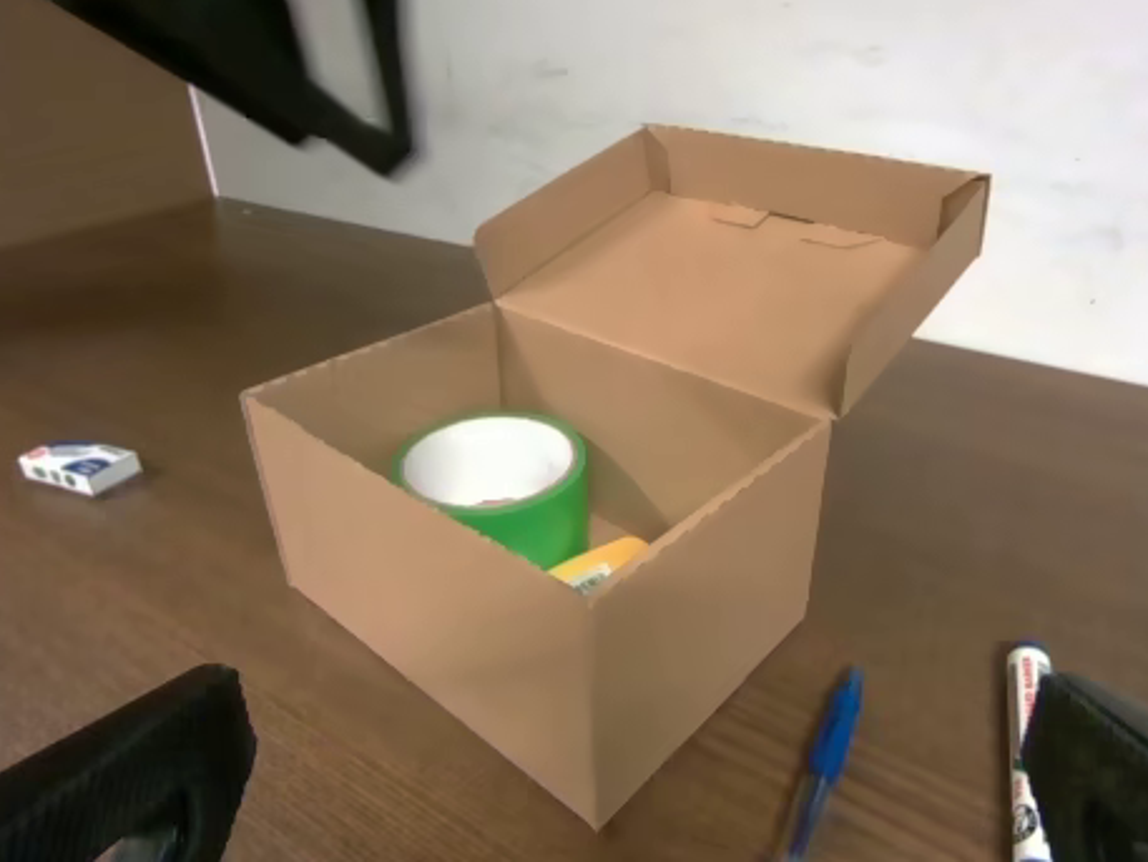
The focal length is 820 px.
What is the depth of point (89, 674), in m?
0.327
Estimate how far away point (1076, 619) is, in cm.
35.6
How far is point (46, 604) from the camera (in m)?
0.363
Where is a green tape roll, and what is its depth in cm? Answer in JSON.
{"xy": [528, 516], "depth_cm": 34.7}
